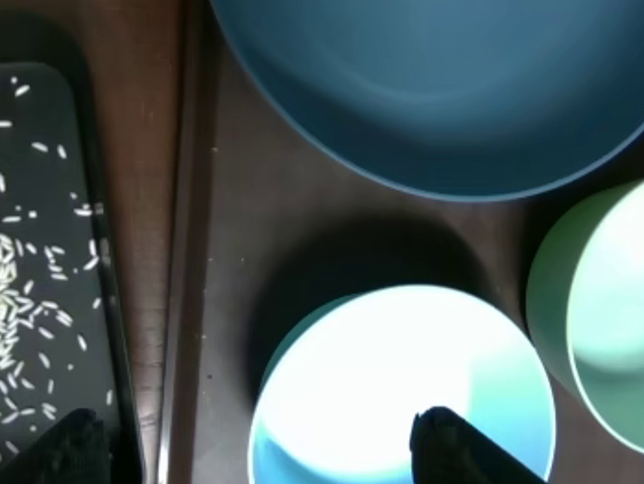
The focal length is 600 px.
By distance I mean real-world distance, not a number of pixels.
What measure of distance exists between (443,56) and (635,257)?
0.433 ft

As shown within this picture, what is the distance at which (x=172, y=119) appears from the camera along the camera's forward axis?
0.773 ft

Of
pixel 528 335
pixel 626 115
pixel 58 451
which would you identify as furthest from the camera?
pixel 528 335

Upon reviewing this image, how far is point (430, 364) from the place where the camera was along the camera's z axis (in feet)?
0.90

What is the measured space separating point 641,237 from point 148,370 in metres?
0.23

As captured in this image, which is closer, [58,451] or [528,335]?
[58,451]

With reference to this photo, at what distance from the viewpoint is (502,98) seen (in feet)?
0.86

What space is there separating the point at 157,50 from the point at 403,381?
175 millimetres

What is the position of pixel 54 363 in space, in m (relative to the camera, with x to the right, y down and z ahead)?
(-0.107, 0.048, 0.230)

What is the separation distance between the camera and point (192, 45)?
0.768 feet

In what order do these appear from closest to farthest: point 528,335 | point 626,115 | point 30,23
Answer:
point 30,23, point 626,115, point 528,335

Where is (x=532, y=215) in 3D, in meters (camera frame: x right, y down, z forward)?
(0.094, -0.012, 0.284)

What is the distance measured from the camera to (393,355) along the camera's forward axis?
269 millimetres

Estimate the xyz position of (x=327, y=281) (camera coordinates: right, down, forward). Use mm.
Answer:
(2, 17, 259)

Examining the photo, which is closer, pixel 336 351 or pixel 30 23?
pixel 30 23

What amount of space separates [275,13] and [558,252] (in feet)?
0.50

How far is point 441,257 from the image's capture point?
0.27 metres

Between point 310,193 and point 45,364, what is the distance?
0.13m

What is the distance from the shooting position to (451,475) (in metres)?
0.08

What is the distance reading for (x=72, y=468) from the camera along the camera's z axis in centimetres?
8.2

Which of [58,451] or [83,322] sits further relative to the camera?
[83,322]

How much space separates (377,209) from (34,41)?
154 millimetres

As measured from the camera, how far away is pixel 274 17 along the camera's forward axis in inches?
9.13
